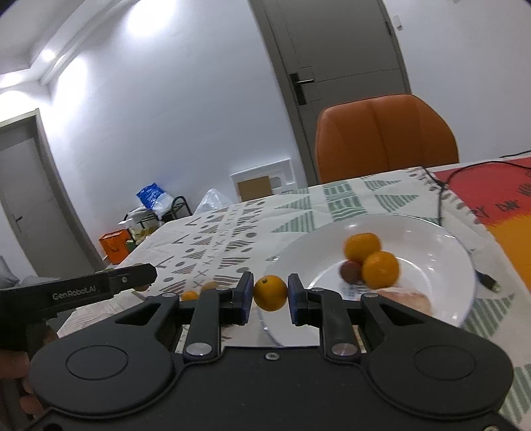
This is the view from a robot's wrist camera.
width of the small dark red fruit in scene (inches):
0.9
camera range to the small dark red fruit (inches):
9.4
